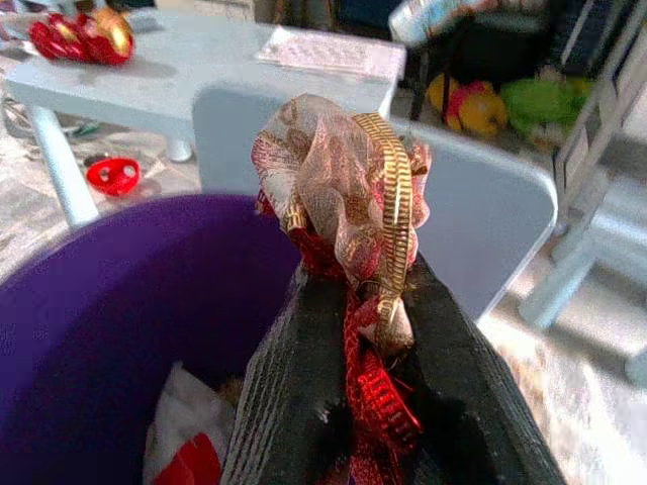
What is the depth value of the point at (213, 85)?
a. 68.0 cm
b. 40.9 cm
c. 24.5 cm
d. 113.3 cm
b
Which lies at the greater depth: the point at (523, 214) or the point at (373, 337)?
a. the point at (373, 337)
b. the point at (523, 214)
b
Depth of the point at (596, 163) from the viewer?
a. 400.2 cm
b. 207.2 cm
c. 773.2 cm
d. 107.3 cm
d
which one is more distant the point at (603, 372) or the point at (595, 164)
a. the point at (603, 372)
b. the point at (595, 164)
b
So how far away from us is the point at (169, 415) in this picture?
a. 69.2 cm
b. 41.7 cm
b
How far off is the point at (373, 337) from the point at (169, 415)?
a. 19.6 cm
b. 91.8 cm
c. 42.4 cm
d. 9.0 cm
c
